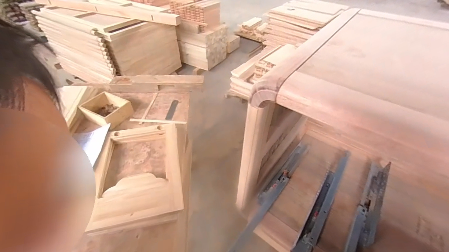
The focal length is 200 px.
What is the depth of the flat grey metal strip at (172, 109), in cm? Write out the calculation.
Edges: (176, 100), (168, 120)
Actual size ≈ 13.3 cm
Apparent size = √((176 - 168)² + (120 - 100)²) = 22 px
Distance from the camera = focal length · actual size / apparent size = 200 · 13.3 / 22 = 120.9 cm
